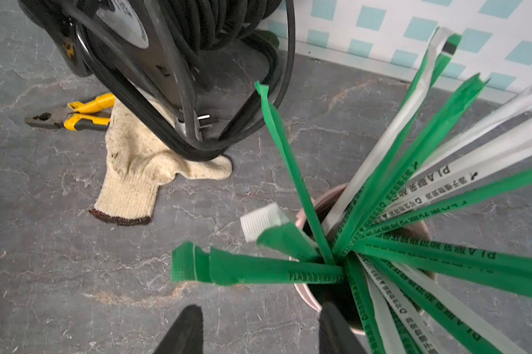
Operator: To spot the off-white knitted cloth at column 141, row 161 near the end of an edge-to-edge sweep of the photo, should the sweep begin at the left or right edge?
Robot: right
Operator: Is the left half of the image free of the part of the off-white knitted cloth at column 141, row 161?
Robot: no
